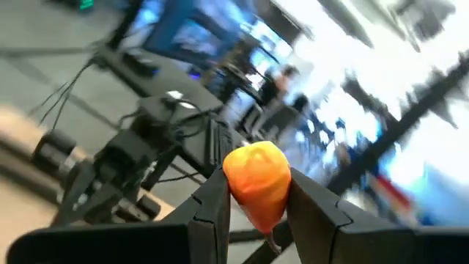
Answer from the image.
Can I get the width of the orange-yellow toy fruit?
2.5cm
